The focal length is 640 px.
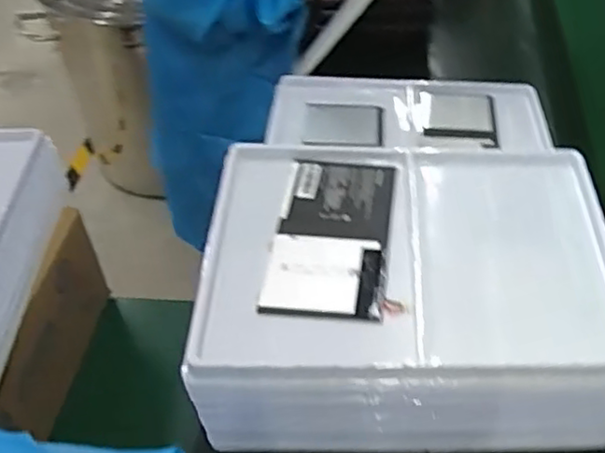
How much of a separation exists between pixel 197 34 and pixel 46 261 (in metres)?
0.364

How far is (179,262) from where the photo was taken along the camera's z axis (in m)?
1.948

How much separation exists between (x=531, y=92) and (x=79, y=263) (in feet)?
1.986

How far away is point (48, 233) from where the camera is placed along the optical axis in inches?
30.57

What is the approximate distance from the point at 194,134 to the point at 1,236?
0.393 meters

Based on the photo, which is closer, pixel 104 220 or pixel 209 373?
pixel 209 373

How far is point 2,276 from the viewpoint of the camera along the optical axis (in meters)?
0.698

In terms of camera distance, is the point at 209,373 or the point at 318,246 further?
the point at 318,246

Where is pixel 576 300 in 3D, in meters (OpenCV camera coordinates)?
(0.240, 0.063, 0.533)

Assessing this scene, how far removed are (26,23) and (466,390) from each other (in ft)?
5.373

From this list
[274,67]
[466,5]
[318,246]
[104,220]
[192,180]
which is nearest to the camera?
[318,246]

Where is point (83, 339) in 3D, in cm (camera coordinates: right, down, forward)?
(-28.7, 15.4, 90.2)

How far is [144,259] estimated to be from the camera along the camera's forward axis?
6.401ft

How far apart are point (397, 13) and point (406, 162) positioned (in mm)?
434

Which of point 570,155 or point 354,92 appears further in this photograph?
point 354,92

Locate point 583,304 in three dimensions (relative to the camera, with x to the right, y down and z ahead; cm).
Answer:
(24.6, 6.6, 53.0)

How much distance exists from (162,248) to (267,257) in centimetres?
147.4

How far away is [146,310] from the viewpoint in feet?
3.049

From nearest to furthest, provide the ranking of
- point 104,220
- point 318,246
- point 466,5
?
point 318,246 < point 466,5 < point 104,220

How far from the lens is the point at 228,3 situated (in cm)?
89.1

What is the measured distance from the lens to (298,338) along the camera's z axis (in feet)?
1.493

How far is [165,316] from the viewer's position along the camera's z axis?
3.024ft

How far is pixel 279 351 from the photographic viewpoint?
1.453ft
